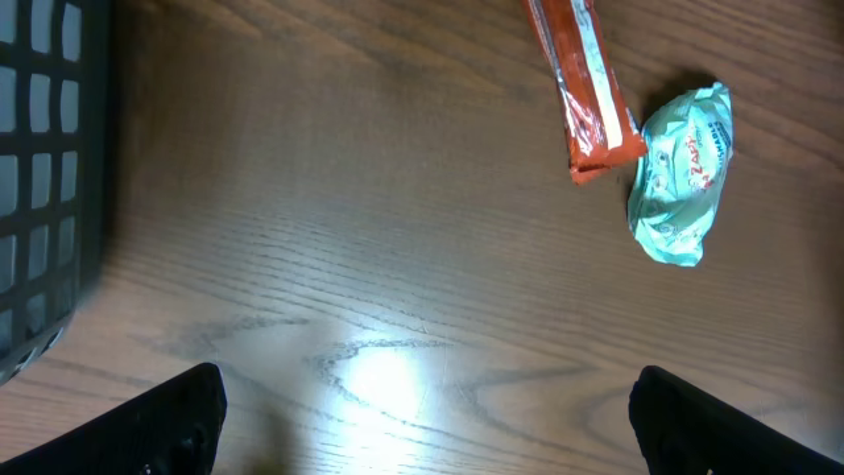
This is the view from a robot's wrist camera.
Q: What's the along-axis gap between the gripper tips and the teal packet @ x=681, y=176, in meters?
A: 0.19 meters
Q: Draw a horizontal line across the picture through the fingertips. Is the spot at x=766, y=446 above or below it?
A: below
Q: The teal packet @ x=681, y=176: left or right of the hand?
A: right
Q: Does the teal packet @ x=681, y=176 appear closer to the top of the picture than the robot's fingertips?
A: yes
